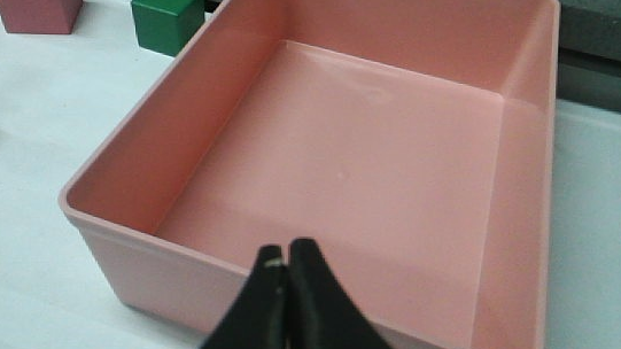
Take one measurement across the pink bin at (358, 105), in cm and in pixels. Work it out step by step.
Physical size ≈ 23.8 cm
Edges: (126, 118), (549, 209)
Size in the image = √((549 − 126)² + (209 − 118)²) = 433 px
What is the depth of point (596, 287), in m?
0.383
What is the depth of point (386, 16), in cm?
50.1
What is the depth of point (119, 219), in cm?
34.3
